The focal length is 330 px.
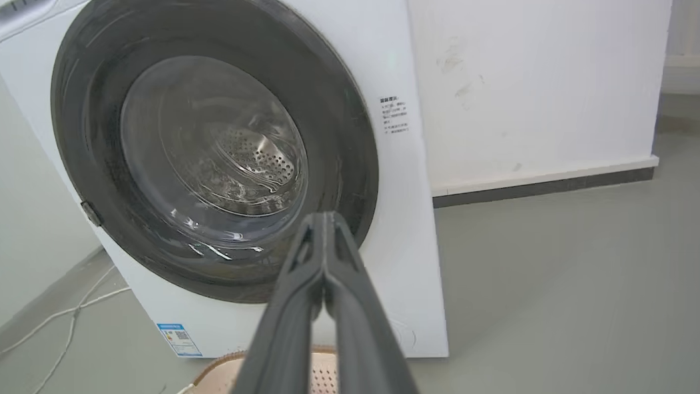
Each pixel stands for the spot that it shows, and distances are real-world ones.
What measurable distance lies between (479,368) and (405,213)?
1.233 feet

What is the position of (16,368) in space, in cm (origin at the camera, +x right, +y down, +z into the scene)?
(-100.4, 51.9, 85.2)

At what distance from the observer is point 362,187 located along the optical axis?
0.42m

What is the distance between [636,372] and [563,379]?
119 millimetres

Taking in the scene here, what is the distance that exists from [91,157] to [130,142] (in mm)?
61

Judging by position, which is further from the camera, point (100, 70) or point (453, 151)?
point (453, 151)

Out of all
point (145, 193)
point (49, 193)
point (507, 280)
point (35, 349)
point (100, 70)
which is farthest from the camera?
point (49, 193)

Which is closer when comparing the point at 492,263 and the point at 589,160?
the point at 492,263

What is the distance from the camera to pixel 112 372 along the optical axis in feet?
2.56

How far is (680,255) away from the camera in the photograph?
771 mm

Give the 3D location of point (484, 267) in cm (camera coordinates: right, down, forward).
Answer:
(34.0, 18.1, 86.8)

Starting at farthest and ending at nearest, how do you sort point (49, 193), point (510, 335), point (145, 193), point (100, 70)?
point (49, 193) > point (510, 335) > point (145, 193) > point (100, 70)

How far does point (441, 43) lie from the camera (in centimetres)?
90.7

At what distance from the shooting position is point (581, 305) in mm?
713

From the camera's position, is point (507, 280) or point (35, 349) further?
point (35, 349)

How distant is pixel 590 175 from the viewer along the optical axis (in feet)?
3.40

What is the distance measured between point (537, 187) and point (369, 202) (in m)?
0.85

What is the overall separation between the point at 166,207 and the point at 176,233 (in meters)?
0.05

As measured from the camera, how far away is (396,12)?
0.37 m

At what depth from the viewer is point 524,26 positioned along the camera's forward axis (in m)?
0.88

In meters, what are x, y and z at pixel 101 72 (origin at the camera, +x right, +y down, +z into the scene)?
(-0.334, -0.168, 0.410)

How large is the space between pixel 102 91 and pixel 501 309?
846 mm

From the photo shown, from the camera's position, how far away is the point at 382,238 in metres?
0.51
